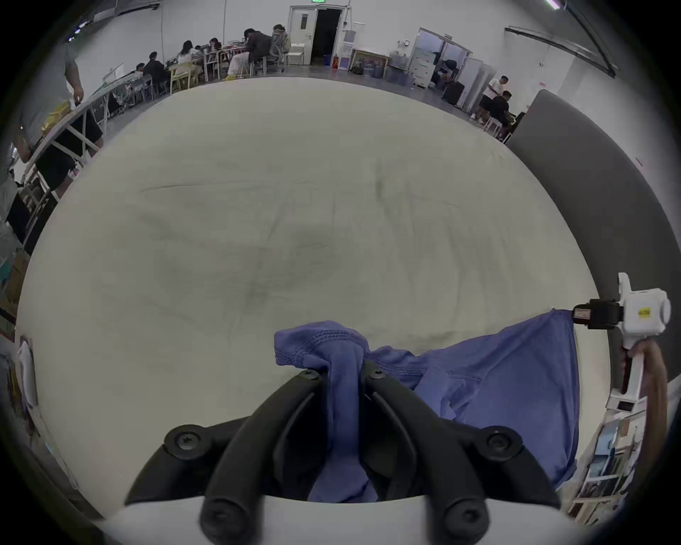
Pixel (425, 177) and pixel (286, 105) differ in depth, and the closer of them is pixel (425, 177).
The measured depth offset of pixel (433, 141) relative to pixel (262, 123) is 10.3 cm.
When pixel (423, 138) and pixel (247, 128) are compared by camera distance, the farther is pixel (423, 138).
